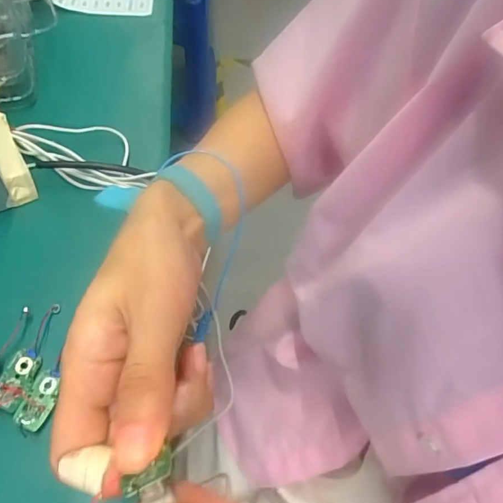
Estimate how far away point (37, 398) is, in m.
0.277
